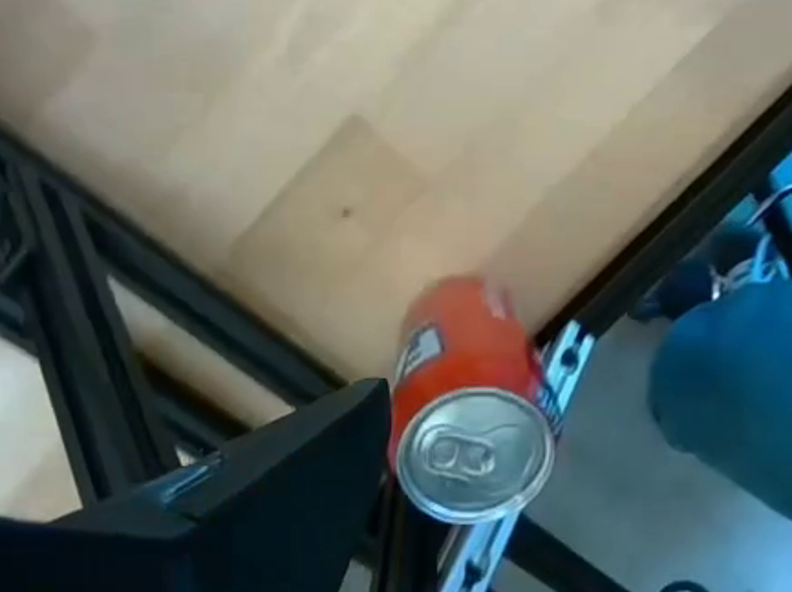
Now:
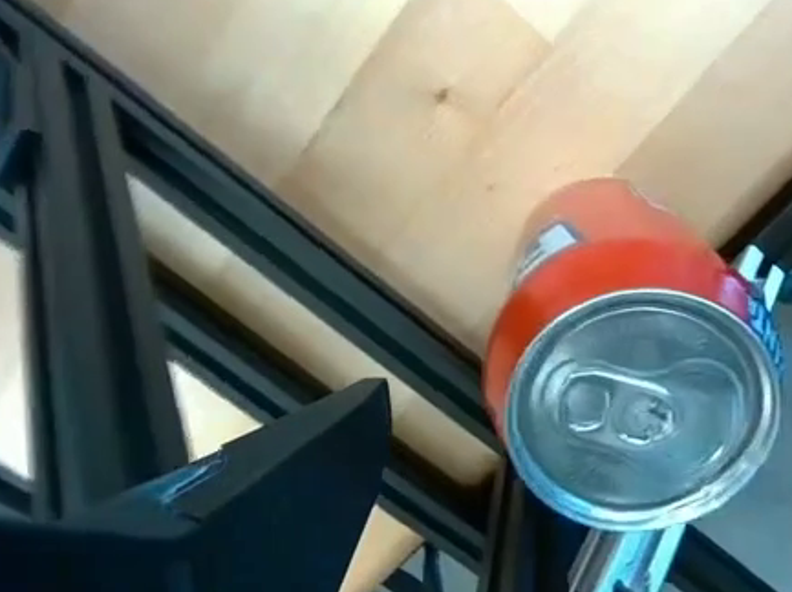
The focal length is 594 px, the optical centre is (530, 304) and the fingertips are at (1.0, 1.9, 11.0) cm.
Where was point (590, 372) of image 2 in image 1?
[448, 433]
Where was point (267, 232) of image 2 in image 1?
[202, 307]
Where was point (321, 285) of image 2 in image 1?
[245, 348]
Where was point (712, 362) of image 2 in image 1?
[517, 428]
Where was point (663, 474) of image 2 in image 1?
[489, 490]
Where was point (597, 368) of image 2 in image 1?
[452, 431]
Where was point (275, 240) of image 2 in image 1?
[208, 313]
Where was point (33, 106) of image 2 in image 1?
[31, 224]
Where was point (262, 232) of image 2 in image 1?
[198, 307]
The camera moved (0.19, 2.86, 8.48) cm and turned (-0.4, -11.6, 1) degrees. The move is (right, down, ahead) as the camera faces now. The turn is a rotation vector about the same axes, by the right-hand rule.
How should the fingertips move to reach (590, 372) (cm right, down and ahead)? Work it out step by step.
Match in image 1: (448, 433)
Lens distortion: small
Without the rotation = (448, 433) rotated by (0.4, 11.6, -1) degrees = (571, 428)
Parallax in y = 428 - 372 = 56 px
Pixels from centre = 428 - 304 = 124 px
Depth = (focal length * move down - pixels from centre * move ahead) / parallax = (594 * 2.86 - 124 * 8.48) / 56 = (1698.84 - 1051.52) / 56 = 647.32 / 56 = 11.6 cm
Right of the camera = (x - centre x) * depth / focal length = (590 - 530) * 11.6 / 594 = 1.2 cm
Down from the camera = (y - centre y) * depth / focal length = (372 - 304) * 11.6 / 594 = 1.3 cm
From the fingertips = (right, down, depth) - fingertips = (1.2, 1.3, 11.6) - (1.0, 1.9, 11.0) = (0.2, -0.6, 0.6) cm
Between the fingers? maybe
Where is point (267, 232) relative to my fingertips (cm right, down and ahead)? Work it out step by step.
Match in image 1: (202, 307)
Lens distortion: small
Without the rotation = (202, 307) rotated by (0.4, 11.6, -1) degrees = (345, 307)
Parallax in x = 345 - 267 = 78 px
Pixels from centre = 345 - 530 = -185 px
Depth = (focal length * move right - pixels from centre * move ahead) / parallax = (594 * 0.19 - (-185) * 8.48) / 78 = (112.86 - (-1568.8)) / 78 = 1681.66 / 78 = 21.6 cm
Right of the camera = (x - centre x) * depth / focal length = (267 - 530) * 21.6 / 594 = -9.6 cm
Down from the camera = (y - centre y) * depth / focal length = (232 - 304) * 21.6 / 594 = -2.6 cm
From the fingertips = (right, down, depth) - fingertips = (-9.6, -2.6, 21.6) - (1.0, 1.9, 11.0) = (-10.6, -4.5, 10.6) cm
Between the fingers? no
